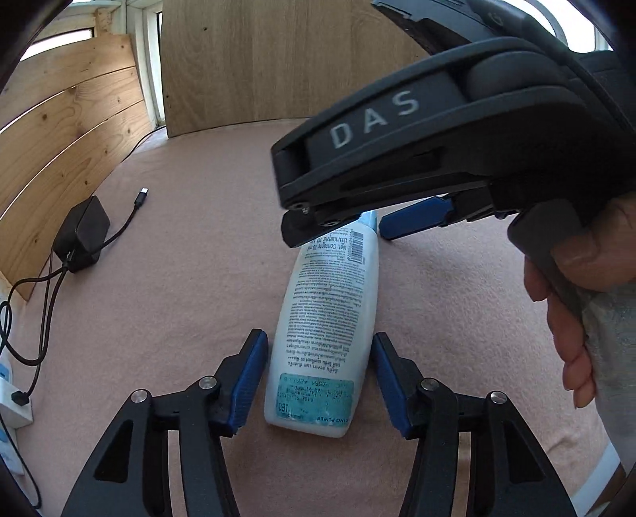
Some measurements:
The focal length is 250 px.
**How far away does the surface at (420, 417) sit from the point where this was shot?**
Approximately 6cm.

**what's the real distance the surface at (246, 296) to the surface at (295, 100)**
Around 38cm, point to point.

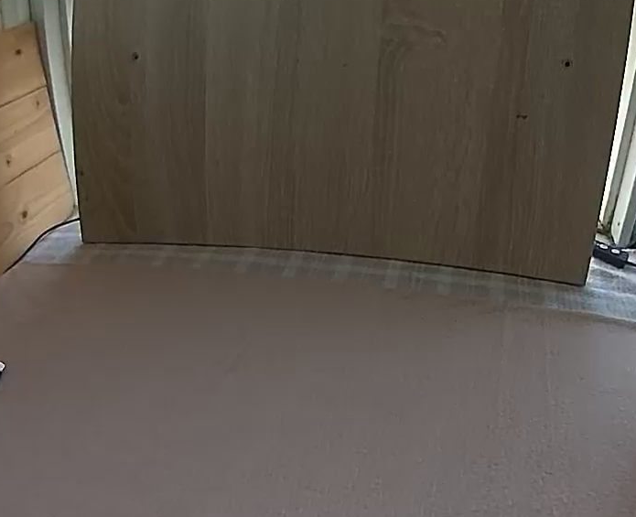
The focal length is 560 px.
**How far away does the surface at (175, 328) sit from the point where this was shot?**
Approximately 47cm.

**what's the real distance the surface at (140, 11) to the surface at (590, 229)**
Around 50cm, point to point.

